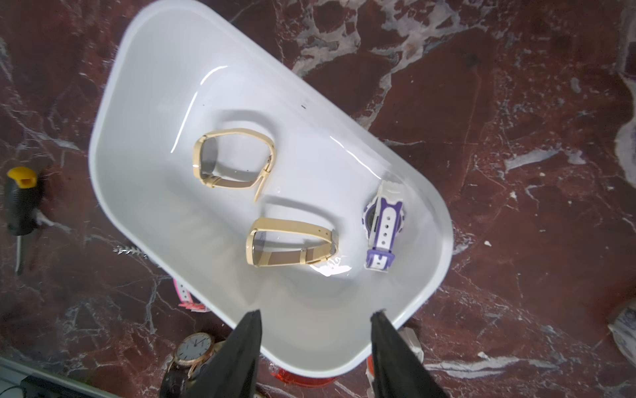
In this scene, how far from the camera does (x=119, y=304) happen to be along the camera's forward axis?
0.290 metres

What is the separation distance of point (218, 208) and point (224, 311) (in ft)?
0.301

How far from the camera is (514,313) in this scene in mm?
190

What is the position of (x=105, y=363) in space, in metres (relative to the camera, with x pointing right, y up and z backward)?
(-0.297, -0.224, -0.320)

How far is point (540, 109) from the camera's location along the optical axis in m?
0.159

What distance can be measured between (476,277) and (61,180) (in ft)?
1.500

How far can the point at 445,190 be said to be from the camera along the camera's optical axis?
0.182 metres

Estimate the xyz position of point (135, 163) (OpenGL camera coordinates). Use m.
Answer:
(-0.154, 0.026, -0.195)

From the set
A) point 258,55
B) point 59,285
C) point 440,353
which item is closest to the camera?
point 258,55

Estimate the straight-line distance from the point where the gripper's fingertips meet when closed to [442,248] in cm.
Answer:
8.4

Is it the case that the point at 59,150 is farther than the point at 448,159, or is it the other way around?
the point at 59,150

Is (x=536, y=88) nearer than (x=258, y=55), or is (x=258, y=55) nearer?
(x=258, y=55)

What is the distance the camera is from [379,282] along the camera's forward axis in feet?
0.582

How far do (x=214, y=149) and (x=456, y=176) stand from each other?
21.1 centimetres

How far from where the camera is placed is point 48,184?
0.902 ft

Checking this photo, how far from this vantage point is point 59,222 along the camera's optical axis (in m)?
0.284

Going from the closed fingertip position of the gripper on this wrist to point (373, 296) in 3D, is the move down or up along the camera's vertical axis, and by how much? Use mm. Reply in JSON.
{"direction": "down", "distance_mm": 22}

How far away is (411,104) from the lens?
175 millimetres

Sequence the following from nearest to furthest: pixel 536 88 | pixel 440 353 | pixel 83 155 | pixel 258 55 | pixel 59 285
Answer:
pixel 258 55 → pixel 536 88 → pixel 440 353 → pixel 83 155 → pixel 59 285

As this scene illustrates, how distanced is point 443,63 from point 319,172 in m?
0.120

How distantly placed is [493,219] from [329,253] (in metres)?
0.135

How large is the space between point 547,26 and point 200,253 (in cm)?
29.2

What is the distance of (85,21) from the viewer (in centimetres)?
22.0

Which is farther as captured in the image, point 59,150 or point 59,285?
point 59,285

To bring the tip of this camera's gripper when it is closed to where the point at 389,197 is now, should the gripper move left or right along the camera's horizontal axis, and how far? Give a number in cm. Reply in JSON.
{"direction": "right", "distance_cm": 5.5}

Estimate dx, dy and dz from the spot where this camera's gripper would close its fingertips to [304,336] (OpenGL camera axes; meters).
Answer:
(-0.007, -0.056, -0.087)

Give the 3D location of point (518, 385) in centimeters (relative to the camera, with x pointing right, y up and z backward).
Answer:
(18.6, -15.9, -20.1)
